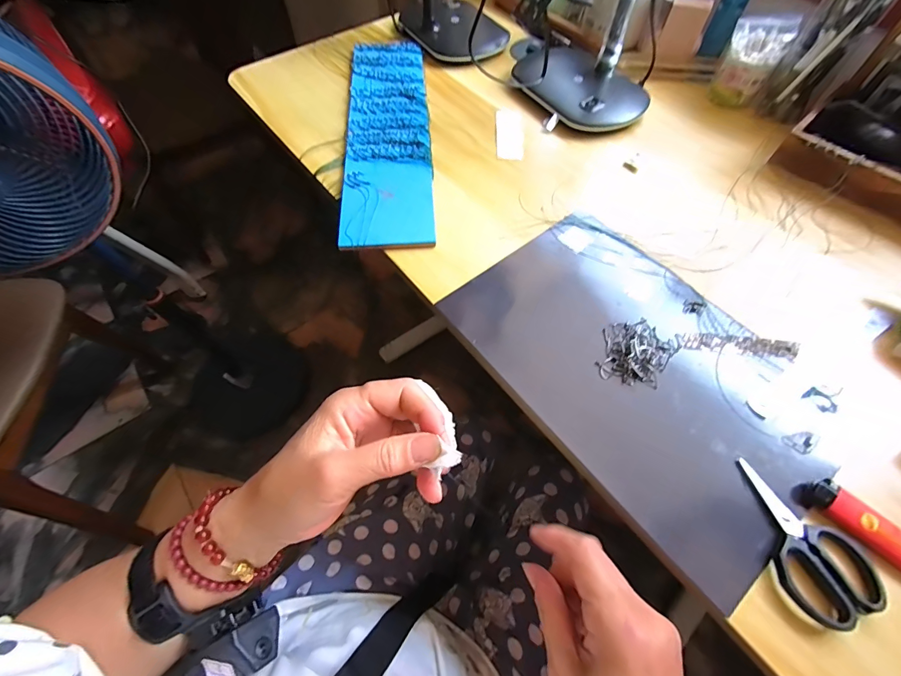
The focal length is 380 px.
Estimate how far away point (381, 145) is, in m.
0.474
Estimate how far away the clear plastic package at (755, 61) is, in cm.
48.1
